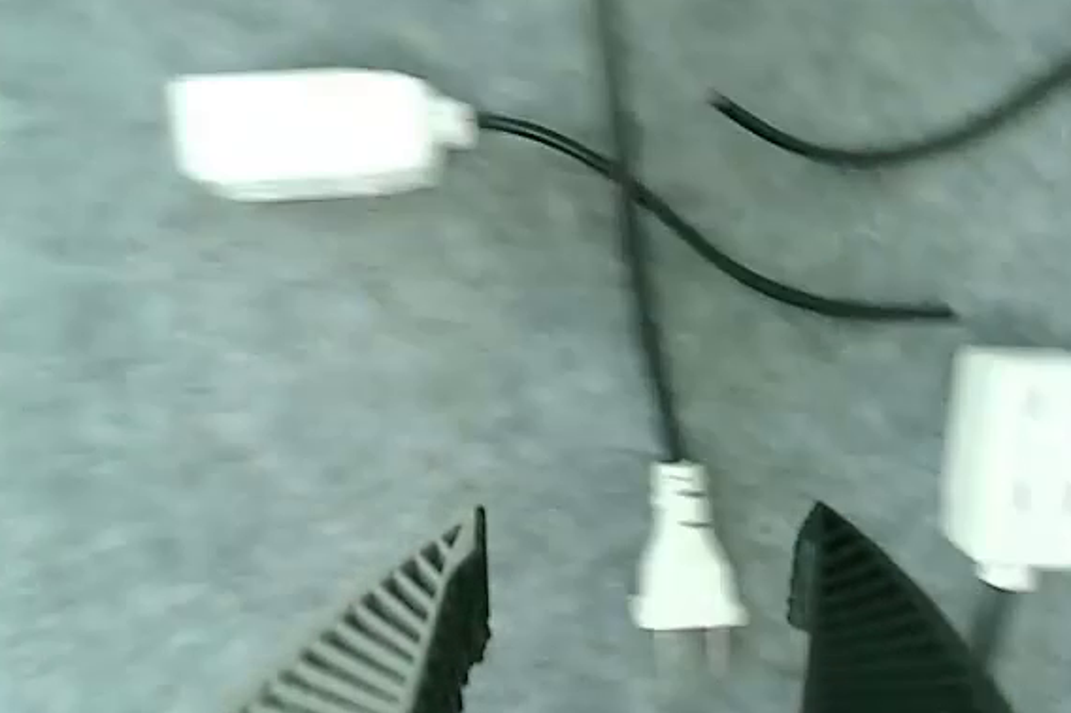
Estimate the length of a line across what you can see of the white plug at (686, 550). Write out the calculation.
Real span ≈ 4.1 cm
Opposite edges: (683, 461), (690, 628)
Apparent span = √((690 - 683)² + (628 - 461)²) = 167 px
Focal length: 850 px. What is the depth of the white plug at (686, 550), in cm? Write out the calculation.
Distance = focal length · real span / apparent span = 850 · 4.1 / 167 = 20.9 cm
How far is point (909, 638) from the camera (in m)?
0.100
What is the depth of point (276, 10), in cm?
20.2
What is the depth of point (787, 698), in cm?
21.9
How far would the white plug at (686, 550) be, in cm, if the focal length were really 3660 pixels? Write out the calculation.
Distance = focal length · real span / apparent span = 3660 · 4.1 / 167 = 89.9 cm
